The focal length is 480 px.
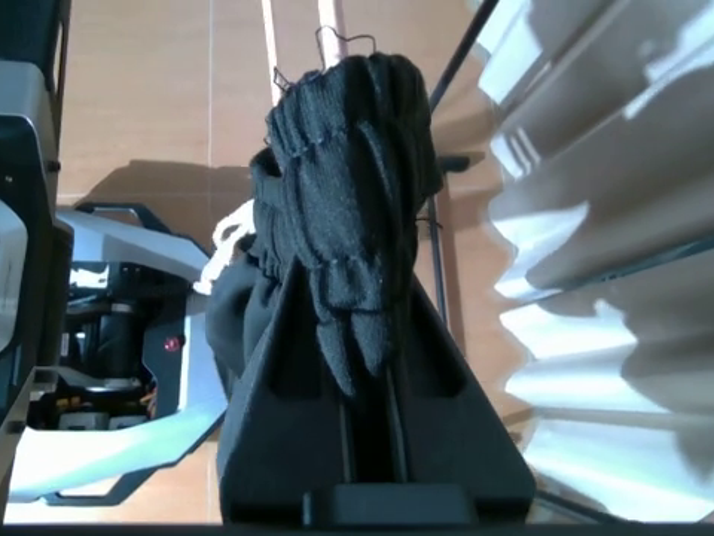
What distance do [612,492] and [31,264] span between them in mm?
1024

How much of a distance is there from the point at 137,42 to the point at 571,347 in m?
1.403

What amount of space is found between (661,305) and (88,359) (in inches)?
40.72

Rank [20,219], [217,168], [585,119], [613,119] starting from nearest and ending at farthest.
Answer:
[20,219], [613,119], [585,119], [217,168]

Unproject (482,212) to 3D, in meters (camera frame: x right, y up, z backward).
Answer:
(0.344, 0.155, -1.370)

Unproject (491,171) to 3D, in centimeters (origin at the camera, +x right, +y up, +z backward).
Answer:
(37.7, 27.2, -140.1)

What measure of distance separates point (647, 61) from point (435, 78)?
669 millimetres

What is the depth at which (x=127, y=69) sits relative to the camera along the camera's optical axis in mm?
1312

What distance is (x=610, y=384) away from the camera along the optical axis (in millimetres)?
917

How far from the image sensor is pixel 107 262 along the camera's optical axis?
0.952 meters

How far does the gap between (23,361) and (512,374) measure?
3.772 ft

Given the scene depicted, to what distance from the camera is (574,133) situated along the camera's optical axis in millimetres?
1098

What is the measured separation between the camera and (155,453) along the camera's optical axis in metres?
0.888

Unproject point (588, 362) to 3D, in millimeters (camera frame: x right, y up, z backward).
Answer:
(458, -188, -1002)

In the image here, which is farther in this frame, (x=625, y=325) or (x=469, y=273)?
(x=469, y=273)

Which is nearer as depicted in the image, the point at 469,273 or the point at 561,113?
the point at 561,113

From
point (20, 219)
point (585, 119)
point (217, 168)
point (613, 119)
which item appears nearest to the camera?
point (20, 219)

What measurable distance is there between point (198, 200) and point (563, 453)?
106.6cm

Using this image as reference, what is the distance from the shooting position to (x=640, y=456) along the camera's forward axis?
866 millimetres

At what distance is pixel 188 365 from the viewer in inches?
36.40

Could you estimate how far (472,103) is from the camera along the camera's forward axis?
1.445 metres

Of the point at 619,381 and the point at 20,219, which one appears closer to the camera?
the point at 20,219

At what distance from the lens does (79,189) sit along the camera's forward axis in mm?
1214
